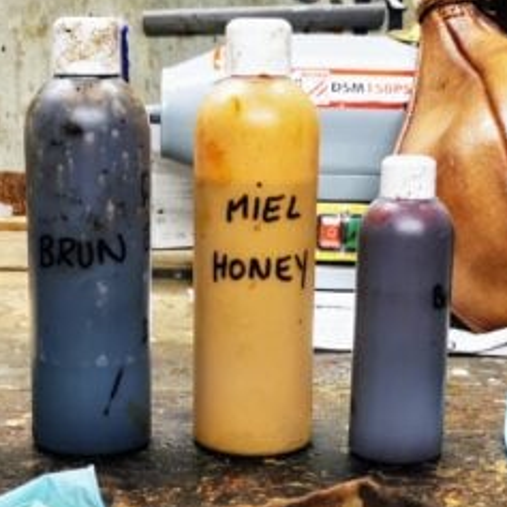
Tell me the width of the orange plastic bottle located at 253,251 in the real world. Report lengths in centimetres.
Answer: approx. 6.1 cm
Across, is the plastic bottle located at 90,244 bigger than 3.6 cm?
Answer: yes
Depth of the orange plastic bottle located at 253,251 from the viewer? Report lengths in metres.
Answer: approx. 0.863 m
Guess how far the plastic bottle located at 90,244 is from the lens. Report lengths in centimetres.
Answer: approx. 85.8 cm
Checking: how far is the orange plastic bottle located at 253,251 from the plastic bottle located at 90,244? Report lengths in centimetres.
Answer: approx. 8.3 cm
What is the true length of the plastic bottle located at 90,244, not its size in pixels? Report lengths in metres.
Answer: approx. 0.222 m
